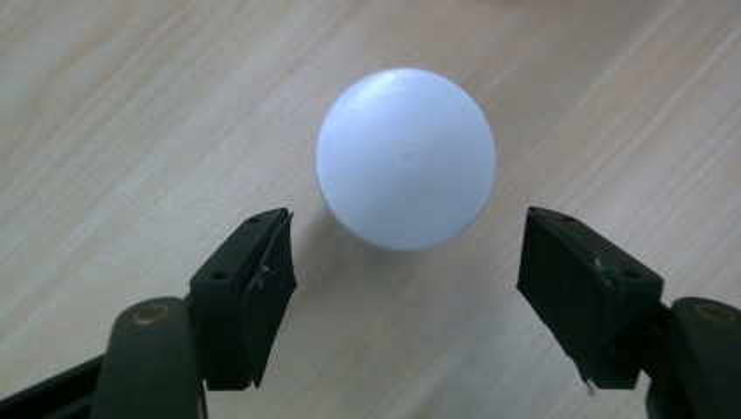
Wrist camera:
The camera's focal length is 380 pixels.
the white ball near (x=408, y=149) est. width (centimetres) = 3.9
